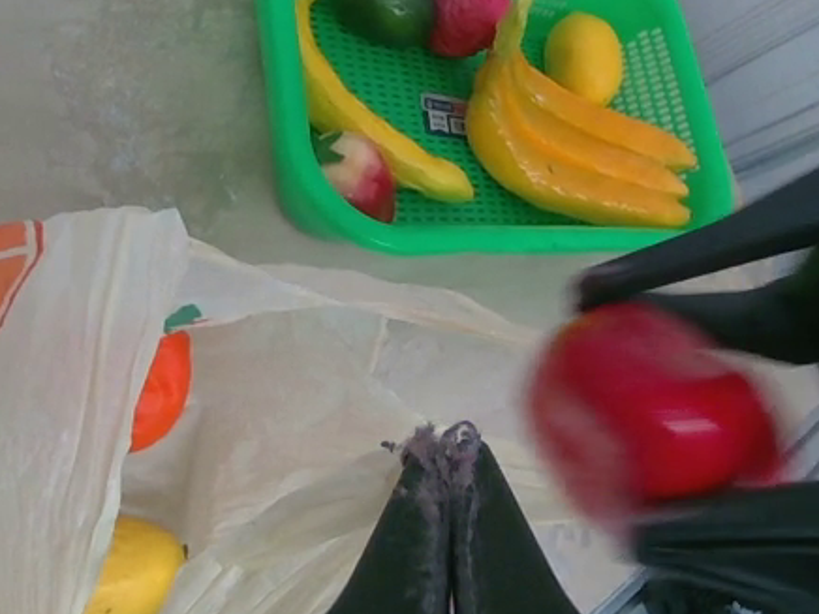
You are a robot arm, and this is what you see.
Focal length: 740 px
(1) If the fingers spread to 93 mm, is the lemon narrow enough for them? True or false?
Solution: True
(2) In camera depth, does carrying the bright green basket at (280, 61) to the lemon take it farther from the lens or closer to the lens?
Solution: farther
(3) For moving the red fruit at (464, 8) to the single banana, state the direction in the image: up or down.
Solution: down
(4) To get to the lemon, must the single banana move right or left in the picture?
Solution: right
